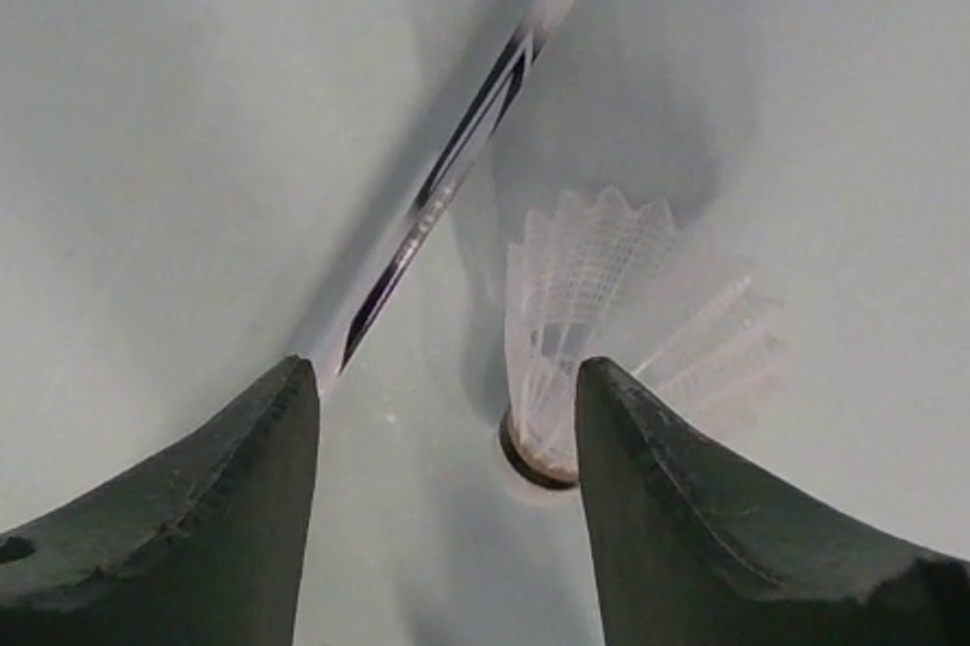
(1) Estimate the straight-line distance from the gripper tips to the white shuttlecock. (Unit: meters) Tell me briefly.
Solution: The fingertips are 0.087 m from the white shuttlecock.
